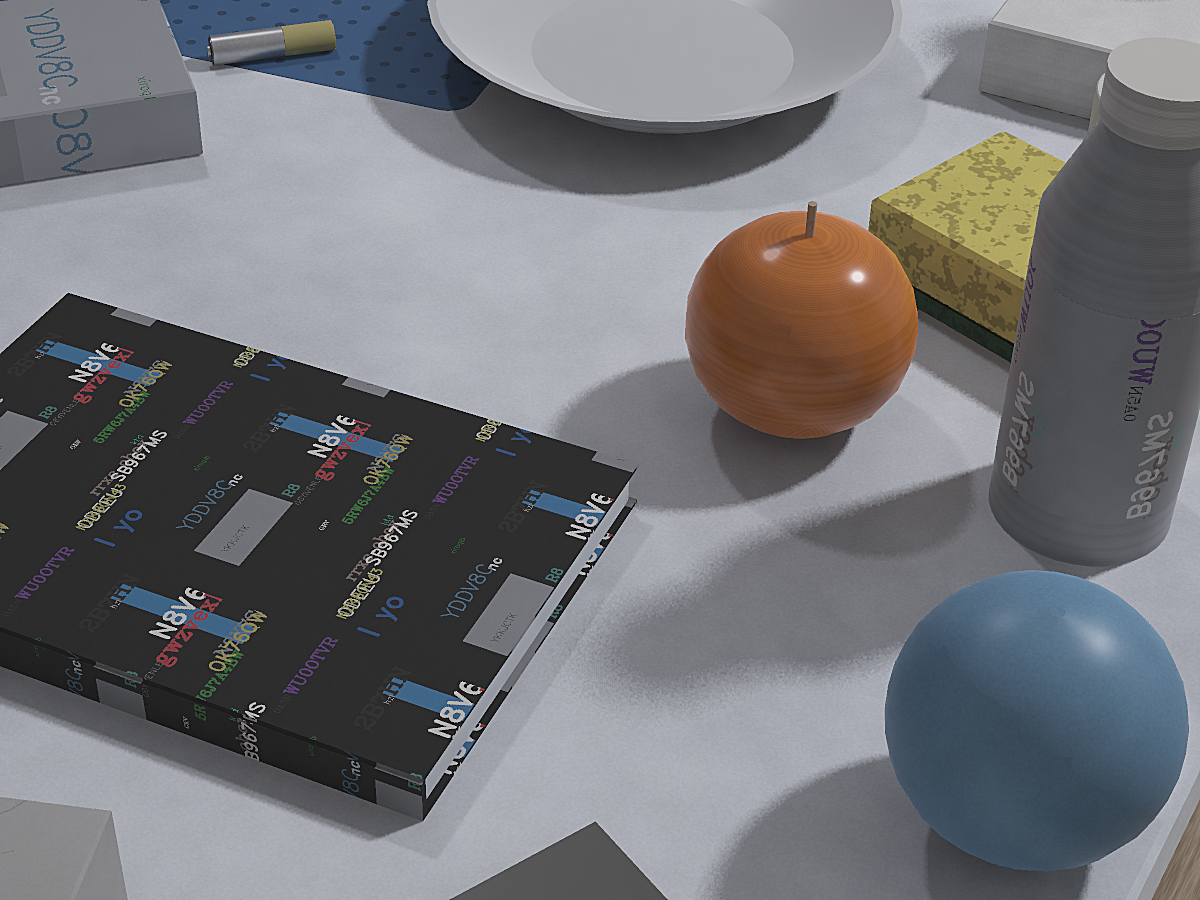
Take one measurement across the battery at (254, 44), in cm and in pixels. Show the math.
Real span ≈ 4.5 cm
Edges: (207, 51), (334, 34)
Span in the image = √((334 − 207)² + (51 − 34)²) = 128 px
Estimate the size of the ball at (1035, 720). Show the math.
Real span ≈ 6.5 cm
Edges: (929, 614), (1144, 829)
Span in the image = √((1144 − 929)² + (829 − 614)²) = 304 px
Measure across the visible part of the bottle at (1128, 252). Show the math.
Real span ≈ 14.0 cm
Edges: (1073, 563), (1166, 38)
Span in the image = √((1166 − 1073)² + (563 − 38)²) = 533 px
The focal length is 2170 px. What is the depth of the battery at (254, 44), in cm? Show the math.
Distance from the camera = focal length × real span / span in the image = 2170 × 4.5 / 128 = 76.3 cm
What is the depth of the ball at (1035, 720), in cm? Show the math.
Distance from the camera = focal length × real span / span in the image = 2170 × 6.5 / 304 = 46.4 cm
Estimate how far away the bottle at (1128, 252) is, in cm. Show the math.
Distance from the camera = focal length × real span / span in the image = 2170 × 14.0 / 533 = 57.0 cm
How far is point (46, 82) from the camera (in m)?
0.710
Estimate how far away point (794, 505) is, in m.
0.593
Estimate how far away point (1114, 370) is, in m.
0.536
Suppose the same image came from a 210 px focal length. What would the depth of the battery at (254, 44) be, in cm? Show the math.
Distance from the camera = focal length × real span / span in the image = 210 × 4.5 / 128 = 7.4 cm
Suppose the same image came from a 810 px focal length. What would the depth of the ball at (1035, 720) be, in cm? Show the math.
Distance from the camera = focal length × real span / span in the image = 810 × 6.5 / 304 = 17.3 cm
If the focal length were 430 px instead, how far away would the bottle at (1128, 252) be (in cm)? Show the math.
Distance from the camera = focal length × real span / span in the image = 430 × 14.0 / 533 = 11.3 cm
